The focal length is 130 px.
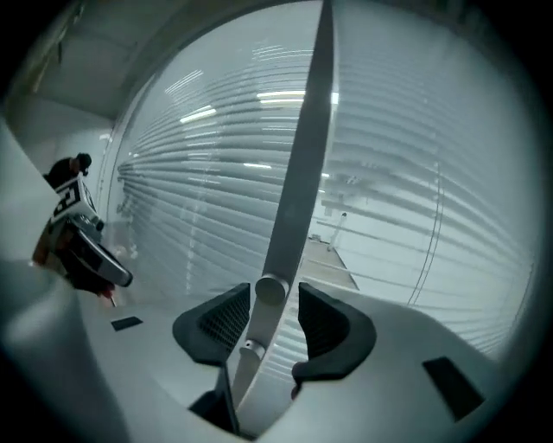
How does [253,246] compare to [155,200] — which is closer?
[253,246]

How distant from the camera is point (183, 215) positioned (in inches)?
9.62

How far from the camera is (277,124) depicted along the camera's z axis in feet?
0.598

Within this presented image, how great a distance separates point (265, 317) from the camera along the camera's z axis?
10.3 cm

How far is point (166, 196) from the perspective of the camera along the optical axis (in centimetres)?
26.3

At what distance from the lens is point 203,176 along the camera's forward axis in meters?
0.226

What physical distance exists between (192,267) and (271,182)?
0.237 m

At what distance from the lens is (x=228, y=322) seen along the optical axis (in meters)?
0.067

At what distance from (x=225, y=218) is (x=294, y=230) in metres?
0.149

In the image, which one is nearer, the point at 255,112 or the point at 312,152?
the point at 312,152

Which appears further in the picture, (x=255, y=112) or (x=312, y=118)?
(x=255, y=112)

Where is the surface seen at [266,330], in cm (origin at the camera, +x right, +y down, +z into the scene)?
(-0.8, 10.9, 10.4)

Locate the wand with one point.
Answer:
(434,221)

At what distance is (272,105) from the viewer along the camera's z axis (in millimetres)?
181

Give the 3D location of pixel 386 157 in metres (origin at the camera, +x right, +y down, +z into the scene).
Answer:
(0.140, -0.078, 0.124)

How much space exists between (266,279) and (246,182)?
15.2 cm

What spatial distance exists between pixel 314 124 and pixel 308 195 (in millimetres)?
65

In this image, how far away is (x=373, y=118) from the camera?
12.2cm
